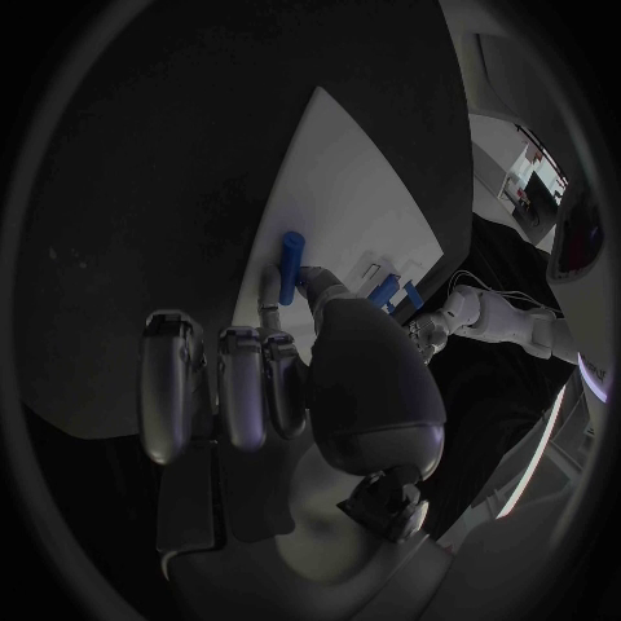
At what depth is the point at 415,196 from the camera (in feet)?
0.452

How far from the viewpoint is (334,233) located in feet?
0.411

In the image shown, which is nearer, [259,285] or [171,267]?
[171,267]

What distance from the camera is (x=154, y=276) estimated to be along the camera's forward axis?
0.283 ft

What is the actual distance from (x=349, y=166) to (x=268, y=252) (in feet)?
0.228

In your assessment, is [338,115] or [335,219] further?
[335,219]

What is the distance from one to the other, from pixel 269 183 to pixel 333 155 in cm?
3.8

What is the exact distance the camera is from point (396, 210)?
0.452ft

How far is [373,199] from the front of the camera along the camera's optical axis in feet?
0.388

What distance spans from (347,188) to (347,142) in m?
0.025

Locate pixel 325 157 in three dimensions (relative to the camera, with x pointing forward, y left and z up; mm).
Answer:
(82, -11, 67)

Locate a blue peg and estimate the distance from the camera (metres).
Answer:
[291, 265], 0.117 metres

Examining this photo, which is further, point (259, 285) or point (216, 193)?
point (259, 285)

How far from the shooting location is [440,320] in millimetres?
370

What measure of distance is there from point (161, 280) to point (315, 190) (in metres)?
0.110

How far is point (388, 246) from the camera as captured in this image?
0.174 meters

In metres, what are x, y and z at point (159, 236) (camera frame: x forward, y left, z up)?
(0.073, 0.082, 0.033)

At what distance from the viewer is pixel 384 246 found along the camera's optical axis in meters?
0.171
